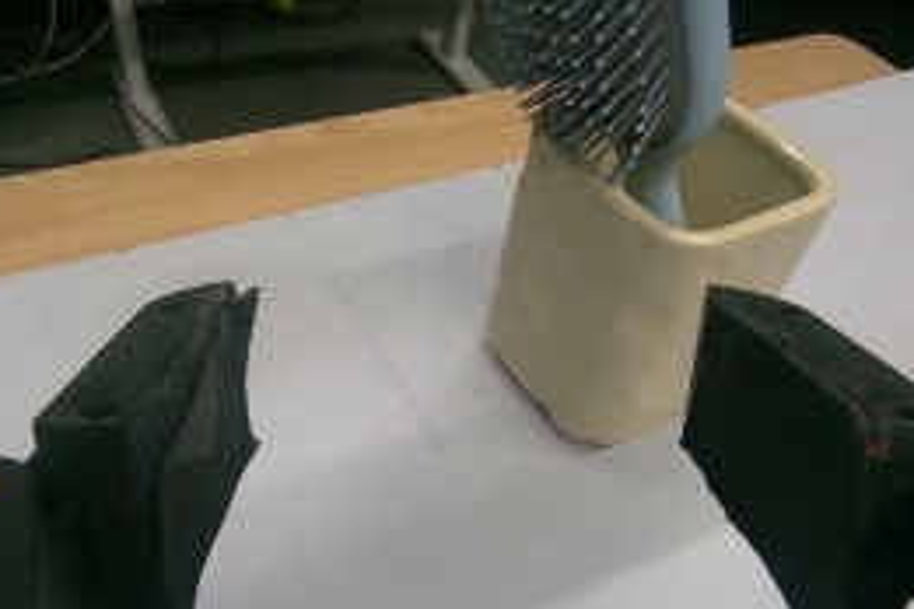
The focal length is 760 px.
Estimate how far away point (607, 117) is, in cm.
21.0
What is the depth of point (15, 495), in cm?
7.1
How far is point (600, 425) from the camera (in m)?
0.28
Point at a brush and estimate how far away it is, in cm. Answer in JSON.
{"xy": [614, 36], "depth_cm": 19.4}
